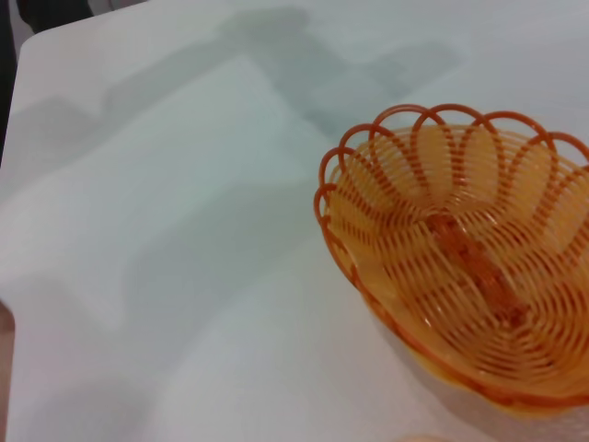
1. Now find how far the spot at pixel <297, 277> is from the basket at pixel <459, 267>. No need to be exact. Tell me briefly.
Around 9 cm.
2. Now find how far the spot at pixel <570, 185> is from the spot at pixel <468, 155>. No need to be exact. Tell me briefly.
Around 6 cm.
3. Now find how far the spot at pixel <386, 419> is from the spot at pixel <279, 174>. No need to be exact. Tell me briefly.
Around 19 cm.
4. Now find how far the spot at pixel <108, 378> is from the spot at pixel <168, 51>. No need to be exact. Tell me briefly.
Around 36 cm.
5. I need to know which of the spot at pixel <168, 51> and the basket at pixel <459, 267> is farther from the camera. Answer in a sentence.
The spot at pixel <168, 51> is further away.
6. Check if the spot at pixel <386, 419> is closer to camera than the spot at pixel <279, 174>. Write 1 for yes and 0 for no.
1
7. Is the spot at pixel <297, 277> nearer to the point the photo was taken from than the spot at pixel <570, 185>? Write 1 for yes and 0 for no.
0
